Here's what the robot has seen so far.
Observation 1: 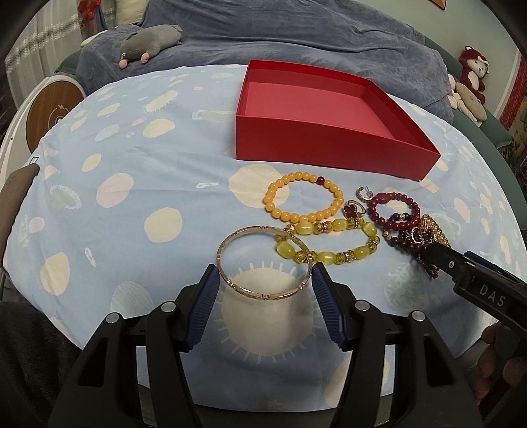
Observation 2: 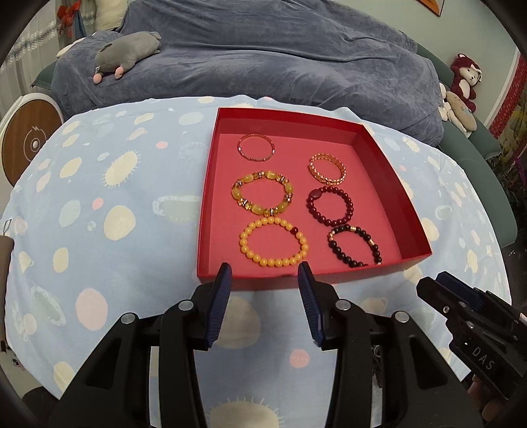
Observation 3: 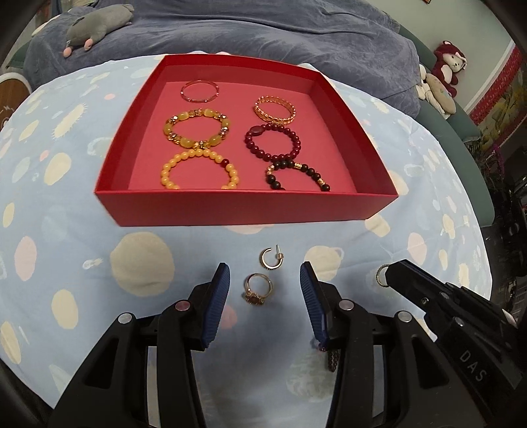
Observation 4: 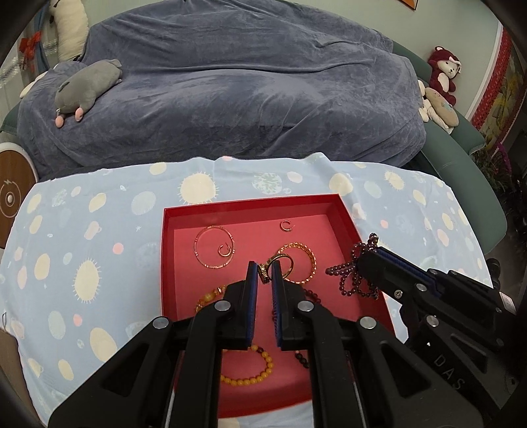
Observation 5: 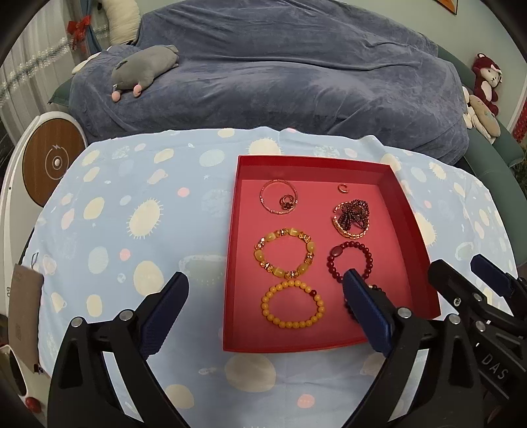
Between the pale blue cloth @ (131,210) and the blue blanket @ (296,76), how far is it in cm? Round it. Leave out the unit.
81

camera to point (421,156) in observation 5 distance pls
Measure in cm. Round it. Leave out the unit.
38

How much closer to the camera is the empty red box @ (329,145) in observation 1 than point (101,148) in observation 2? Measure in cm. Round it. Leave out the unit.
8

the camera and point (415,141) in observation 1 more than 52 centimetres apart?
no

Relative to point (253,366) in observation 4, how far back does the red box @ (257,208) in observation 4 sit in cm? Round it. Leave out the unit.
9

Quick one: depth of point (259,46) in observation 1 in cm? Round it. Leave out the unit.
75

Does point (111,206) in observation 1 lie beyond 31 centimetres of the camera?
no

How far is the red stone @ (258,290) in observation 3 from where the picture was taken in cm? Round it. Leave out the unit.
14

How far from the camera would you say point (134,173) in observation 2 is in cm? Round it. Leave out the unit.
23

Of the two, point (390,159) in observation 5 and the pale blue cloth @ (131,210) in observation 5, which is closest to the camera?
pale blue cloth @ (131,210) in observation 5

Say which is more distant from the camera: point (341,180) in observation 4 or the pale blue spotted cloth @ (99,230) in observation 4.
point (341,180) in observation 4

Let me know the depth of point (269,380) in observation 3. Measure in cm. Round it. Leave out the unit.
11

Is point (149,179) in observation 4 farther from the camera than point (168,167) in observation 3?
yes

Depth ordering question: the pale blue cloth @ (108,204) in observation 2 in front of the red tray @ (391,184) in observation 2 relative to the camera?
yes

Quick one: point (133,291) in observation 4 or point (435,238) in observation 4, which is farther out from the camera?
point (435,238) in observation 4

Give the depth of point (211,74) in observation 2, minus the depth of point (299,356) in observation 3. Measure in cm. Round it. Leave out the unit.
52

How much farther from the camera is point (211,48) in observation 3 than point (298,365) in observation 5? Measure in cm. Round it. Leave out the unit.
40

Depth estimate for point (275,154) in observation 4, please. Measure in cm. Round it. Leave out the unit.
84

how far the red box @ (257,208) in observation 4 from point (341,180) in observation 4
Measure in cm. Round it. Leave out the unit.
18

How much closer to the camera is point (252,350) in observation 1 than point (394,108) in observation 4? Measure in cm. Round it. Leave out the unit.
72

